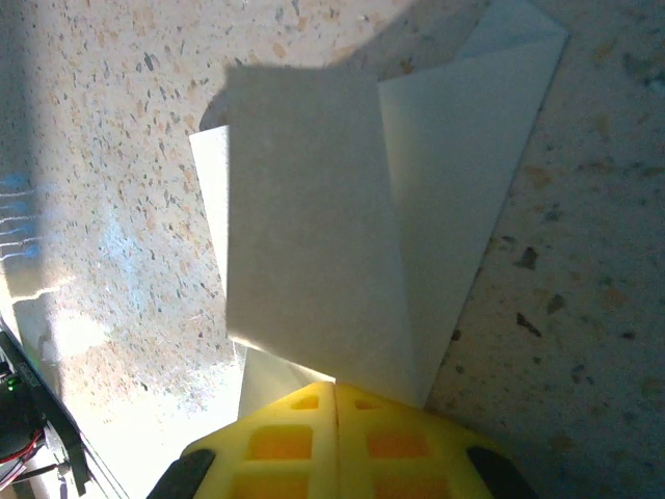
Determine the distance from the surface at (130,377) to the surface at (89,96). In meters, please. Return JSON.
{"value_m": 0.125}

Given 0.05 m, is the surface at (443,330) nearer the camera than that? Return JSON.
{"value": false}

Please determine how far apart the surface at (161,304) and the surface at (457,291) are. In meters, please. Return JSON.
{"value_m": 0.113}

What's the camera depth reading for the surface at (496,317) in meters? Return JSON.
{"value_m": 0.063}

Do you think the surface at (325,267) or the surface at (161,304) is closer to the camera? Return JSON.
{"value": "surface at (325,267)"}

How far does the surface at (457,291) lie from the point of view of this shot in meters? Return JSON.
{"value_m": 0.066}

